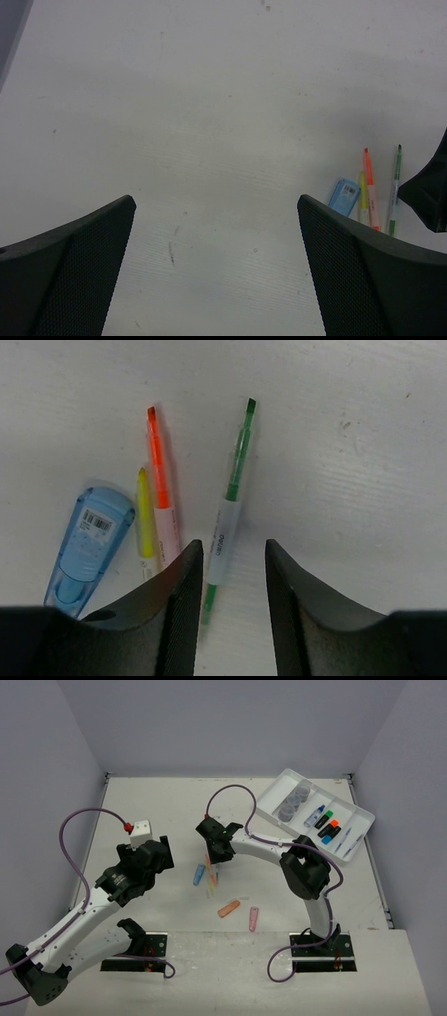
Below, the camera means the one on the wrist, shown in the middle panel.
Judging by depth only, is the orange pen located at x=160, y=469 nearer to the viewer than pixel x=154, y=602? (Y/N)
N.
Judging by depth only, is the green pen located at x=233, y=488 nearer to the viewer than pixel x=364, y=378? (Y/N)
N.
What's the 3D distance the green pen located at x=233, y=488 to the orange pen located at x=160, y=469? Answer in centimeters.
Straight line: 3.4 centimeters.
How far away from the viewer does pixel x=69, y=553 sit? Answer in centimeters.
I'd estimate 17.5 centimeters.
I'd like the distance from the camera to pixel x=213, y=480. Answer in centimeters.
The depth is 16.5 centimeters.
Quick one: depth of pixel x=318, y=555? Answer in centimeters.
17.8 centimeters from the camera.
